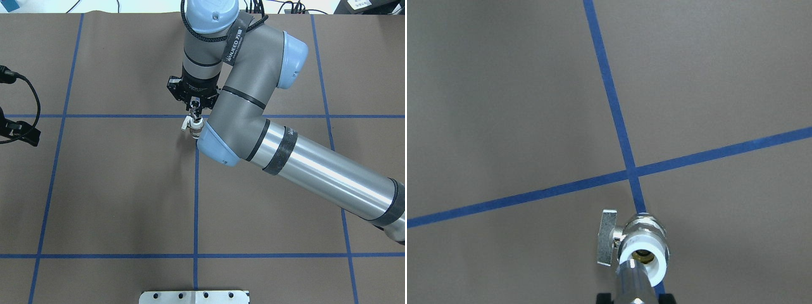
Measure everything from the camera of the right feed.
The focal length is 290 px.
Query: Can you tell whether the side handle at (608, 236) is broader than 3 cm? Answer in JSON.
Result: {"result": false}
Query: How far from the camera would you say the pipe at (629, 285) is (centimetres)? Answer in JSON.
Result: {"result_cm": 15}
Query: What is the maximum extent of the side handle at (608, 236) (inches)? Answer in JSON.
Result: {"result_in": 2}
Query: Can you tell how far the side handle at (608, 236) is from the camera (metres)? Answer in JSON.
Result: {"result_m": 0.26}
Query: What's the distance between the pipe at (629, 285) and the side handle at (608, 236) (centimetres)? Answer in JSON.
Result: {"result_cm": 10}
